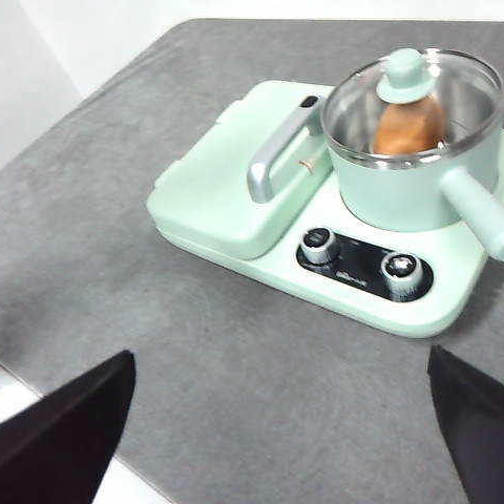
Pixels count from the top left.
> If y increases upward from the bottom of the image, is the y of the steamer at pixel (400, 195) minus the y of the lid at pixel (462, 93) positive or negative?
negative
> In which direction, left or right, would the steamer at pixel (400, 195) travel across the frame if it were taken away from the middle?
right
